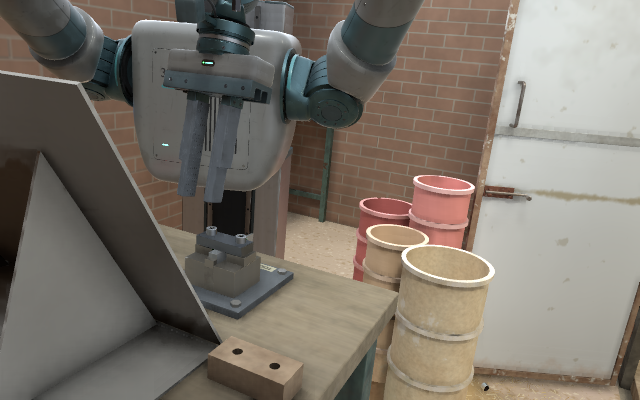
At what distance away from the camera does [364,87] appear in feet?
2.623

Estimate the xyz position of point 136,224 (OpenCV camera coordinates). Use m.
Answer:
(-0.144, 0.019, 0.379)

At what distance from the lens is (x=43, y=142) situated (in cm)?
35.2

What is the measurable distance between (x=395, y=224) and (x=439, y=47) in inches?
62.52

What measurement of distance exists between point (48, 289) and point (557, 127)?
1629mm

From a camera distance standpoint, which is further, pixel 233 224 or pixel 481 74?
pixel 481 74

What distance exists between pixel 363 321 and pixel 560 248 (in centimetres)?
143.4

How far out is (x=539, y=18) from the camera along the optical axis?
1526 millimetres

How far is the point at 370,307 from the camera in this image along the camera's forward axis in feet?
1.964

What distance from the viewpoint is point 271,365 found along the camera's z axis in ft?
1.418

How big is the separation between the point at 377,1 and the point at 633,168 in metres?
1.401

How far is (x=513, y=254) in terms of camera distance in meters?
1.753

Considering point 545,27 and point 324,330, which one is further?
point 545,27

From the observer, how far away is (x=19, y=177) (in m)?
0.417

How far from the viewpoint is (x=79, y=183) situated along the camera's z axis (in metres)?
0.373

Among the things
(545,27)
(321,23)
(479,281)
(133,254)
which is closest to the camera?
(133,254)

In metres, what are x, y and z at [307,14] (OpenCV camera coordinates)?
(-0.085, -1.263, 3.277)

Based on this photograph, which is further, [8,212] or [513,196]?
[513,196]

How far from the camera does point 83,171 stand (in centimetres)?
35.6

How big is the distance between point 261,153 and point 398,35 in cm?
32.5

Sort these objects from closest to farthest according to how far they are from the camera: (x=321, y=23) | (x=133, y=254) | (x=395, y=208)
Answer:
(x=133, y=254), (x=395, y=208), (x=321, y=23)

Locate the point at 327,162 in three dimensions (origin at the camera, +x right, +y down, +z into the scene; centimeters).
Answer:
(5.3, -26.4, 339.5)

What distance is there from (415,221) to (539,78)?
0.618 meters
